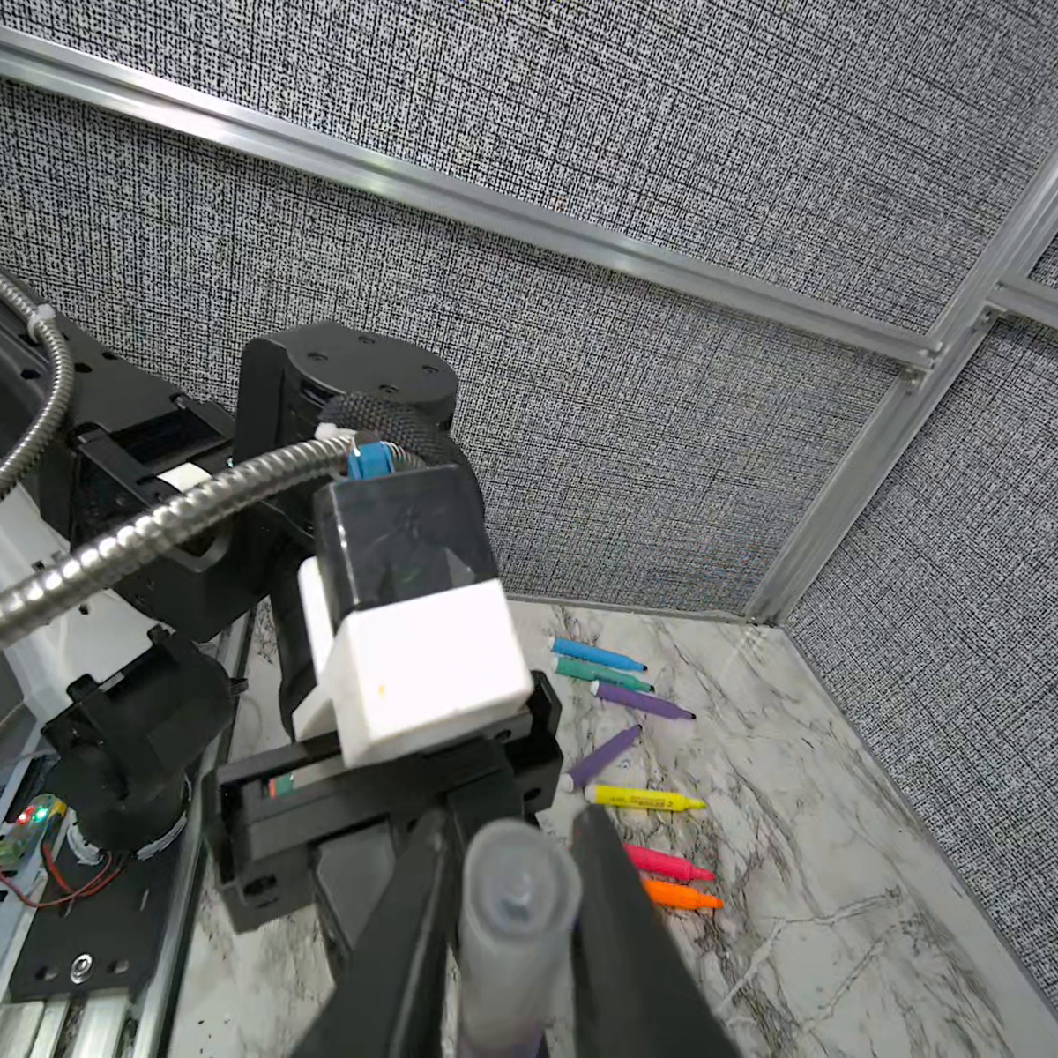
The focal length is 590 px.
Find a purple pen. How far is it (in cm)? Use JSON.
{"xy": [647, 703], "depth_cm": 65.4}
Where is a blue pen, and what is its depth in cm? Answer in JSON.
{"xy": [570, 648], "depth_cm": 67.9}
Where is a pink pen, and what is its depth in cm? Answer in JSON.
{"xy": [682, 872], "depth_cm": 50.4}
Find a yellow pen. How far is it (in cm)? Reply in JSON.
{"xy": [659, 799], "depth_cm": 55.3}
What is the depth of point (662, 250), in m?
0.60
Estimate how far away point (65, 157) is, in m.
0.48
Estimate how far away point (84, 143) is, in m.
0.48
